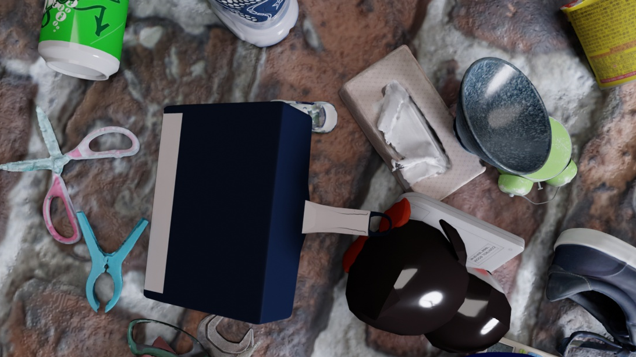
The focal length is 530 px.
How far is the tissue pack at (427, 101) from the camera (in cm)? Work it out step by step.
Edges: (370, 65), (454, 192)
Actual size across the view: about 18.0 cm
Apparent size = sqrt((454 - 370)^2 + (192 - 65)^2) = 152 px
Depth = focal length * actual size / apparent size = 530 * 18.0 / 152 = 62.8 cm
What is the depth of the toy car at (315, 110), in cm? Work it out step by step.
Edges: (271, 100), (329, 103)
Actual size across the view: about 7.1 cm
Apparent size = sqrt((329 - 271)^2 + (103 - 100)^2) = 58 px
Depth = focal length * actual size / apparent size = 530 * 7.1 / 58 = 64.9 cm
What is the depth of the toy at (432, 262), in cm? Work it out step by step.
Edges: (343, 257), (511, 311)
Actual size across the view: about 19.7 cm
Apparent size = sqrt((511 - 343)^2 + (311 - 257)^2) = 176 px
Depth = focal length * actual size / apparent size = 530 * 19.7 / 176 = 59.3 cm
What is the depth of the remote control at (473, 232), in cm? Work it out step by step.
Edges: (397, 201), (518, 254)
Actual size across the view: about 15.6 cm
Apparent size = sqrt((518 - 397)^2 + (254 - 201)^2) = 132 px
Depth = focal length * actual size / apparent size = 530 * 15.6 / 132 = 62.6 cm
